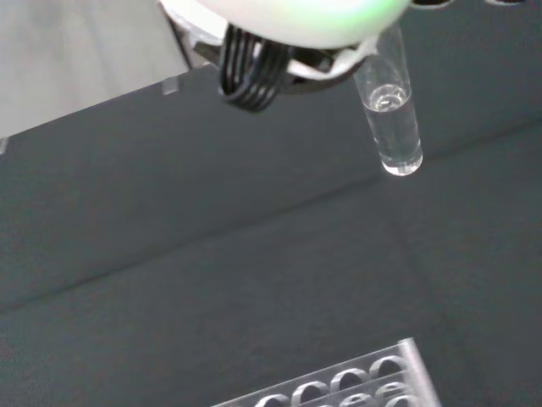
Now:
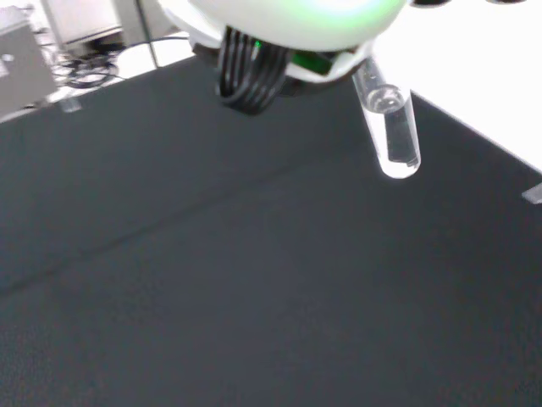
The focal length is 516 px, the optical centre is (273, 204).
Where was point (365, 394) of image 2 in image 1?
out of view
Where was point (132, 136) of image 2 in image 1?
[429, 50]
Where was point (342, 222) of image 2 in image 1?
out of view
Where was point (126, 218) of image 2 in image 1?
[439, 135]
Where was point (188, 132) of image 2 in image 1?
[497, 46]
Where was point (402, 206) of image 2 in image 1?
out of view
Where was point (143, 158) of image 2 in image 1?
[447, 73]
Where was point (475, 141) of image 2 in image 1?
out of view
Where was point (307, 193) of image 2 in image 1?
out of view
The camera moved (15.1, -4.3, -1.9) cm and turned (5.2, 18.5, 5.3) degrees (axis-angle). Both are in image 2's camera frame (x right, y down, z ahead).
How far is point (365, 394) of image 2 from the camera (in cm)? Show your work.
Match in image 1: out of view, so can't triangulate
Estimated depth: about 41.3 cm
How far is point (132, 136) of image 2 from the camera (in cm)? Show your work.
Match in image 1: (429, 50)
Lens distortion: small
With the camera's turn undone = (429, 50) rotated by (-5.2, -18.5, -5.3) degrees = (245, 100)
Shift in x = 245 - 132 = 113 px
Pixels from centre = 245 - 273 = -28 px
Depth = (focal length * move right - pixels from centre * move ahead) / shift = (516 * 15.1 - (-28) * (-1.9)) / 113 = (7791.6 - 53.2) / 113 = 7738.4 / 113 = 68.5 cm
